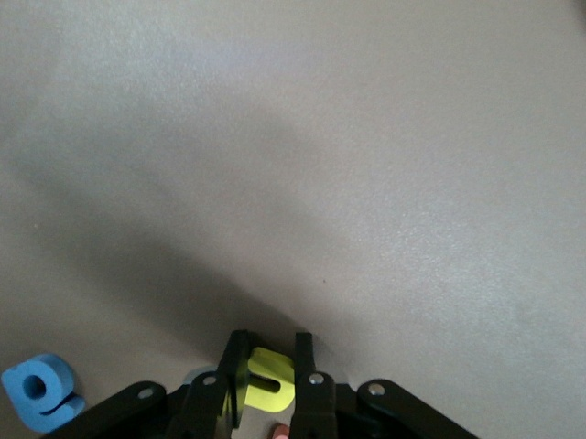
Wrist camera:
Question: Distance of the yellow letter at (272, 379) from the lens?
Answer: Approximately 14.9 cm

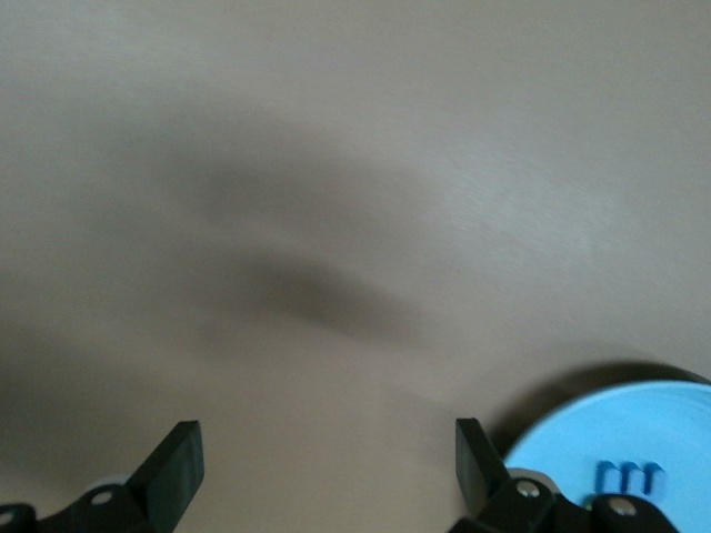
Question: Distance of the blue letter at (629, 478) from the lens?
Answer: Approximately 25.7 cm

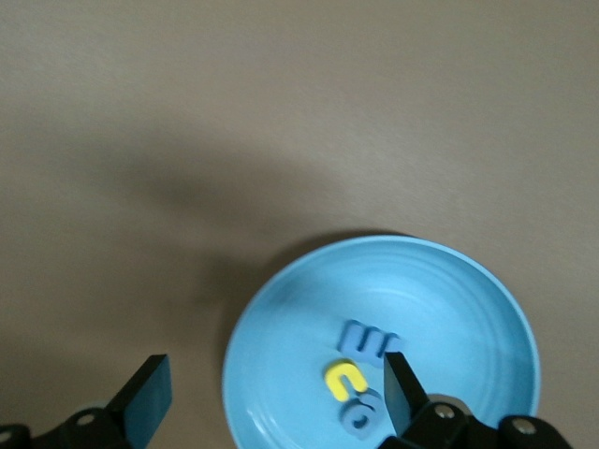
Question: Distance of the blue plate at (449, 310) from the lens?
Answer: Approximately 23.5 cm

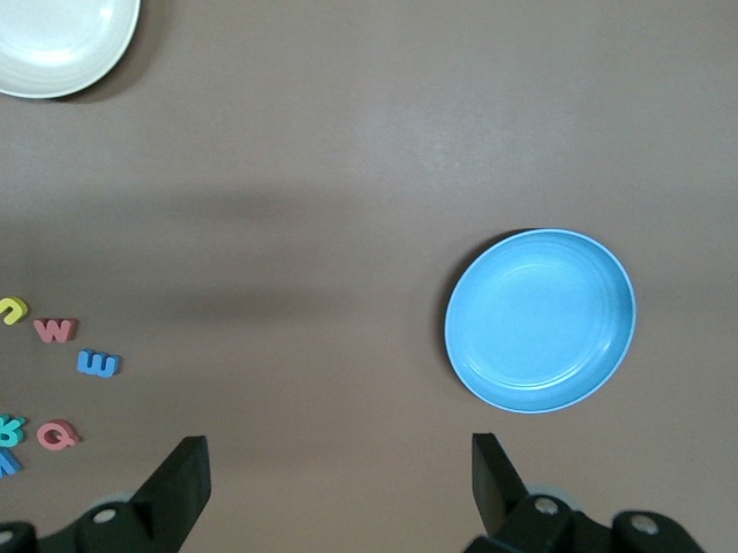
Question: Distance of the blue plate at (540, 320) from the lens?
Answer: Approximately 46.8 cm

